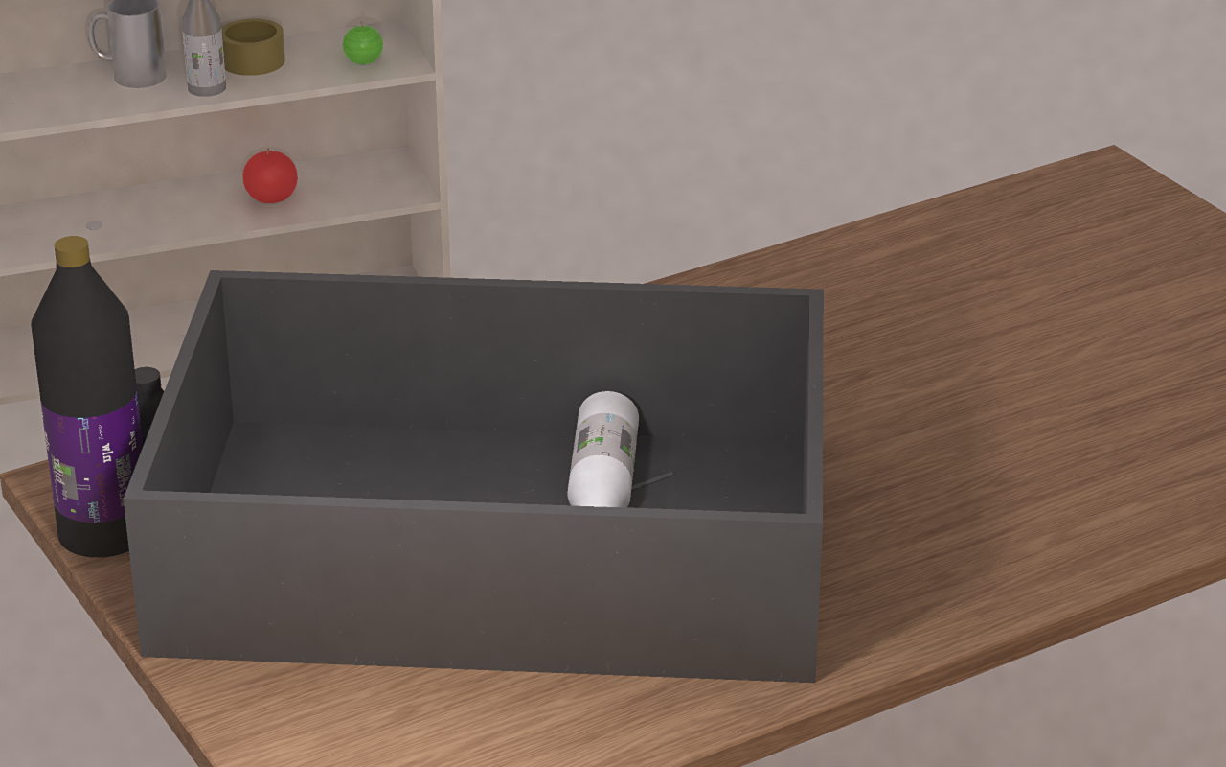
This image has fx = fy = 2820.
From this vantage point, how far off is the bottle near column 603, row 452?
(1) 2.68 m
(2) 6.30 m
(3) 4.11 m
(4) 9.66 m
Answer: 1
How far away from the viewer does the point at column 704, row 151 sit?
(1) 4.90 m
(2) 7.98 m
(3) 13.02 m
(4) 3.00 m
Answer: 1
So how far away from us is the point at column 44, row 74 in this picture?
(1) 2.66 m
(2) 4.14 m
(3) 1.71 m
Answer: 2
